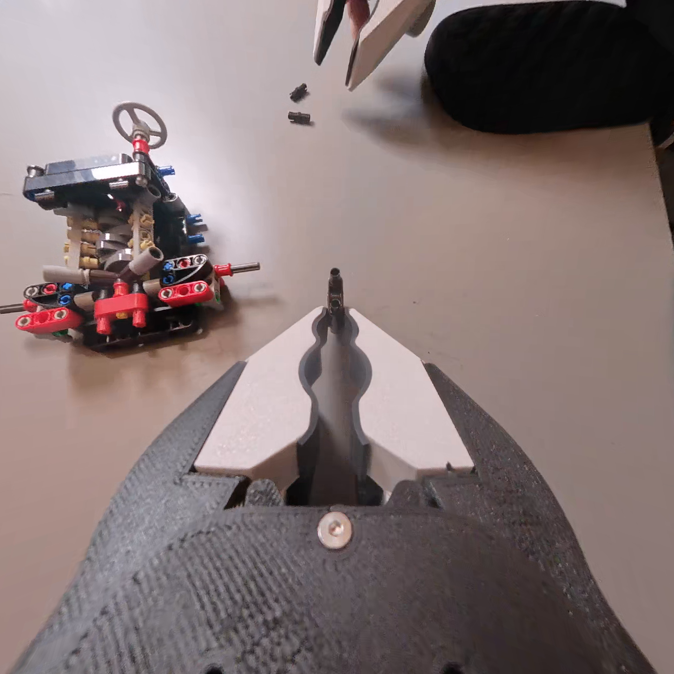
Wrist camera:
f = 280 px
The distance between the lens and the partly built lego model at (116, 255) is 0.139 metres.
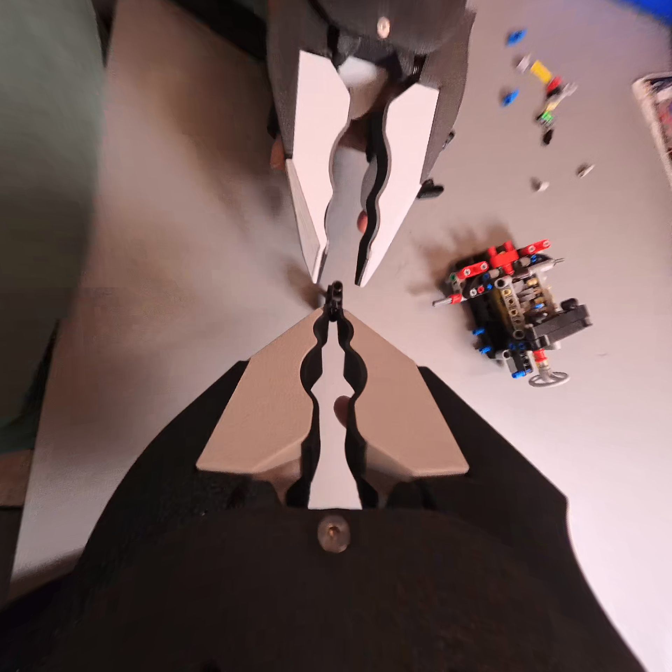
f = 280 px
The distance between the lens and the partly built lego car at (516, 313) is 0.209 metres.
